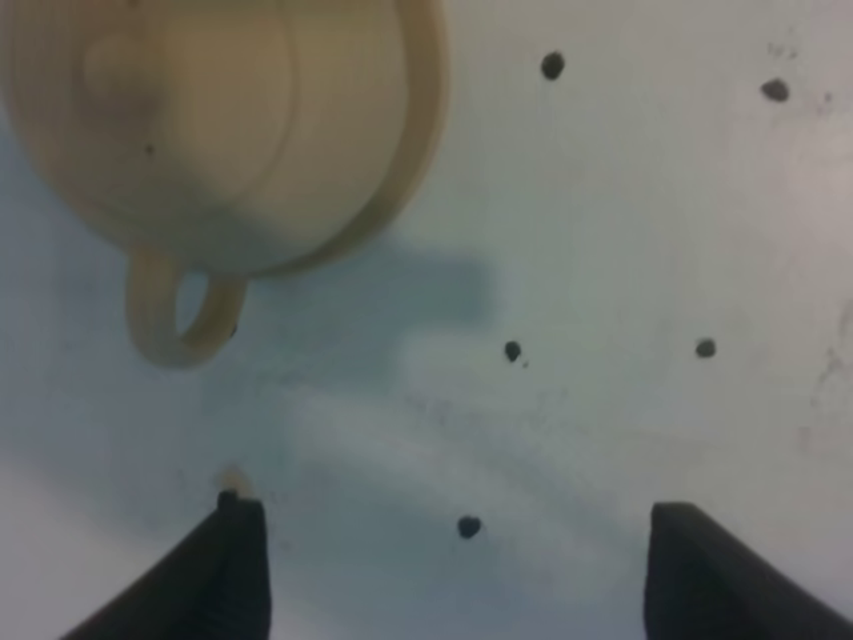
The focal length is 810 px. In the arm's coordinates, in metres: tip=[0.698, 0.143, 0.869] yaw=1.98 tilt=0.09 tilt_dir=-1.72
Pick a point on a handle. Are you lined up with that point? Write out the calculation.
Handle: at (164, 340)
Going straight down, the gripper lands at: (474, 287)
Offset right in the image ≈ -0.091 m
Offset up in the image ≈ -0.017 m
Image right, in the arm's axes = (cos(yaw), sin(yaw)) = (cos(1.98), sin(1.98)) = (-0.398, 0.917)
Image up, in the arm's axes = (-sin(yaw), cos(yaw)) = (-0.917, -0.398)
Move = offset right · image right + offset up · image up = -0.091 · (-0.398, 0.917) + (-0.017) · (-0.917, -0.398) = (0.052, -0.077) m
Goal = tip + move = (0.698, 0.143) + (0.052, -0.077) = (0.750, 0.066) m
Length of the move = √(0.052² + (-0.077)²) = 0.093 m
Lined up (within 0.02 m)? 0.093 ≥ 0.02, so no
